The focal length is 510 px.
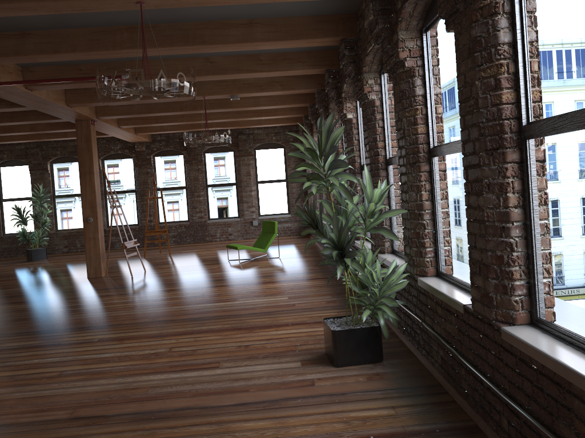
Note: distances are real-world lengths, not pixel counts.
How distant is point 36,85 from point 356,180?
5.12 metres

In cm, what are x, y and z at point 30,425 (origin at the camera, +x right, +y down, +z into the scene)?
(-179, 157, 346)

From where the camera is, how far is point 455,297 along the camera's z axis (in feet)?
11.0

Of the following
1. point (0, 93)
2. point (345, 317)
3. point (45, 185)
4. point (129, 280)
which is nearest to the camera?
point (345, 317)

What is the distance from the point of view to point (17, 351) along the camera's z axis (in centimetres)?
526

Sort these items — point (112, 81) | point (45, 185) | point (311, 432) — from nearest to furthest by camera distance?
1. point (311, 432)
2. point (112, 81)
3. point (45, 185)

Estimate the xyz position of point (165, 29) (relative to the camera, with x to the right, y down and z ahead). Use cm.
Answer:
(-139, -182, 555)

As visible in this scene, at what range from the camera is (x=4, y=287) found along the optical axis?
953 centimetres

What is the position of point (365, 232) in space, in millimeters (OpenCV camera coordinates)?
(594, 305, 4130)

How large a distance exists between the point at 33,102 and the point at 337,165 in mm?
5912

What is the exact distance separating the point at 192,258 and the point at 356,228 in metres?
8.02

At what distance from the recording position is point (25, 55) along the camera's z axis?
547cm

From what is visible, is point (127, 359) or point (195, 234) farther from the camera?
point (195, 234)

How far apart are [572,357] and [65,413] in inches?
129

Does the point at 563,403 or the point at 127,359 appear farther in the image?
the point at 127,359

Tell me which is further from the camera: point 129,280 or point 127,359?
point 129,280

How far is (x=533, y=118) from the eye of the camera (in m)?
2.57

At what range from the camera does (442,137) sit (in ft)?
12.8

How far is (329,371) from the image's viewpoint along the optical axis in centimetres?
406

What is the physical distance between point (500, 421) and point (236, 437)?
5.03 feet

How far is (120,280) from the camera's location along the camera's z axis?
30.7ft

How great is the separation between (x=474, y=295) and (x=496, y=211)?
0.58 m

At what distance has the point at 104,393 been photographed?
12.9 ft
